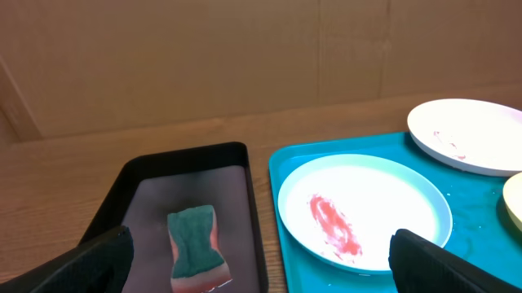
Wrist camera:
At what distance from the camera does the sponge appear? 24.2 centimeters
Is the sponge to the gripper's left or to its right? left
how much to move the arm left or right and up or down so it lines up with the turquoise tray at (484, 242) right 22.5 centimeters and down 13.1 centimeters
Would a move to the left bring the gripper in line with the small black rectangular plastic tray at (176, 180)? yes
how much do we shift the wrist sideways to center the fingers on the round white plastic plate at (354, 196) right 11.7 centimeters
Estimate the distance from the camera to the turquoise tray at (484, 242). 26.4 centimeters
